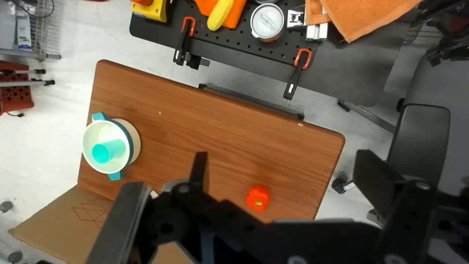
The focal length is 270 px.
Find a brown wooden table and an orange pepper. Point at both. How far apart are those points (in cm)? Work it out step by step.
Brown wooden table: pixel (234, 139), depth ≈ 60.5 cm
Orange pepper: pixel (258, 198), depth ≈ 57.1 cm
Difference across the image ≈ 13.4 cm
Depth difference = 60.5 − 57.1 = 3.4 cm
Total distance = √(difference across the image² + depth difference²) = √(13.4² + 3.4²) = 13.8 cm
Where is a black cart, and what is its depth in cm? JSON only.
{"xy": [234, 51], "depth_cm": 61.3}
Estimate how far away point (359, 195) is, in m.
1.273
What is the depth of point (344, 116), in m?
1.231
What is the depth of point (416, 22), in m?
0.515
